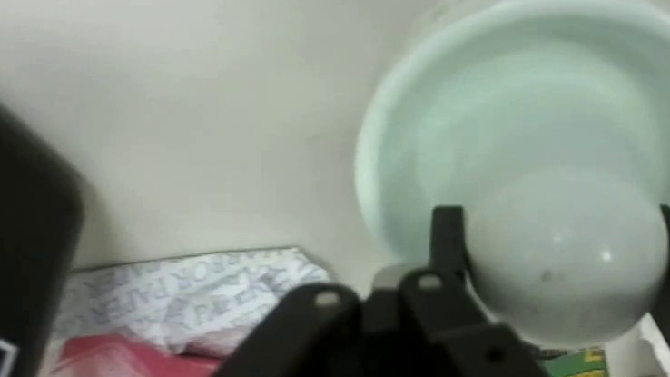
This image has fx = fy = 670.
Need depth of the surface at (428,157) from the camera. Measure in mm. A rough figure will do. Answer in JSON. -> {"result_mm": 173}
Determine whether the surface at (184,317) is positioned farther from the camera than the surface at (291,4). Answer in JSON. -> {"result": true}
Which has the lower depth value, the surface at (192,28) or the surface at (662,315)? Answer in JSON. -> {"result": "surface at (662,315)"}
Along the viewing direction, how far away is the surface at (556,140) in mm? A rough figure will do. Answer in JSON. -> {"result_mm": 148}
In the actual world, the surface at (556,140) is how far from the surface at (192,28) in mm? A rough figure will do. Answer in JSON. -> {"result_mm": 195}
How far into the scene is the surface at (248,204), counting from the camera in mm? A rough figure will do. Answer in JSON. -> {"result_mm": 402}
